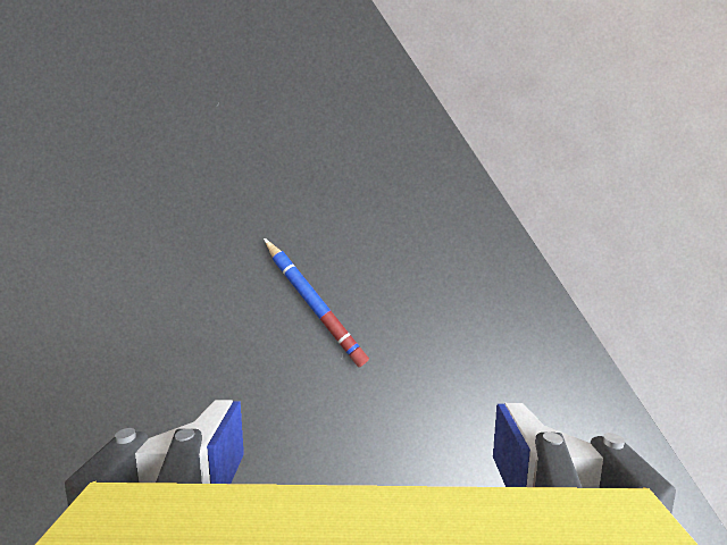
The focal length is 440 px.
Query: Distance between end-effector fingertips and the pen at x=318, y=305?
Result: ~6.5 in.
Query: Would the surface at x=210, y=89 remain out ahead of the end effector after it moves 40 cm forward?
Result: No.
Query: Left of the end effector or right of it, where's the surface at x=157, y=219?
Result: Left.
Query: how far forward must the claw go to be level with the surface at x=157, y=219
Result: ~7.3 in.
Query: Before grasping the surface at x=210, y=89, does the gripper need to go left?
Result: Yes.
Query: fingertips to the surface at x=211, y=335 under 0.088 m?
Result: No.
